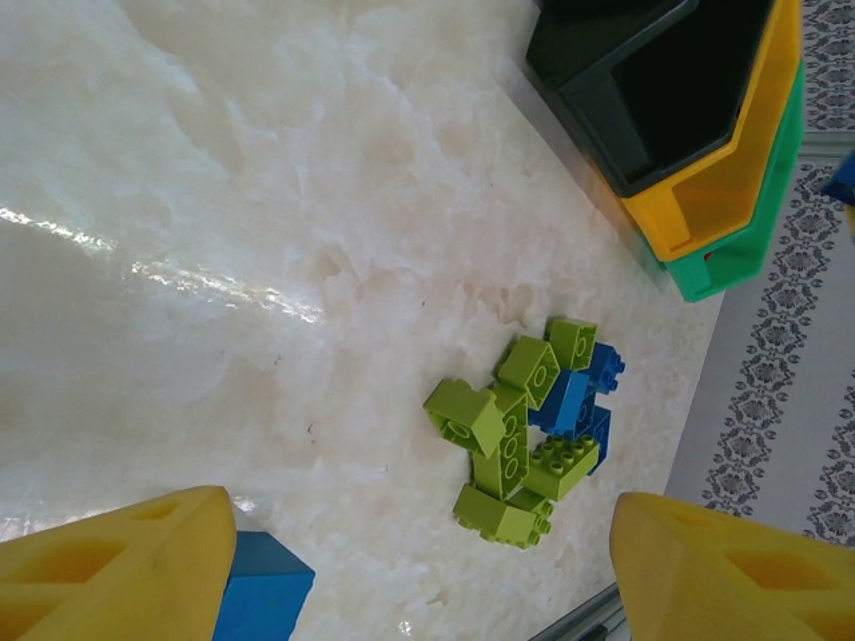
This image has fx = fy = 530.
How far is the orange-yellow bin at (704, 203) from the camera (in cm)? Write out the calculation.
Actual size ≈ 17.8 cm
Edges: (655, 250), (798, 67)
Size in pixels = √((798 - 655)² + (250 - 67)²) = 232 px
Distance from the camera = focal length · actual size / size in pixels = 530 · 17.8 / 232 = 40.7 cm
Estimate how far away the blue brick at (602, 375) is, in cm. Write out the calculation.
Actual size ≈ 3.6 cm
Edges: (597, 390), (613, 348)
Size in pixels = √((613 - 597)² + (390 - 348)²) = 45 px
Distance from the camera = focal length · actual size / size in pixels = 530 · 3.6 / 45 = 42.4 cm
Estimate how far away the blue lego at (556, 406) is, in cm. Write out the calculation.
Actual size ≈ 4.0 cm
Edges: (549, 432), (566, 371)
Size in pixels = √((566 - 549)² + (432 - 371)²) = 63 px
Distance from the camera = focal length · actual size / size in pixels = 530 · 4.0 / 63 = 33.7 cm
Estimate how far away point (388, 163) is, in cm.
21.5
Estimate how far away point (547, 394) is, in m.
0.325
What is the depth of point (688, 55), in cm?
32.2
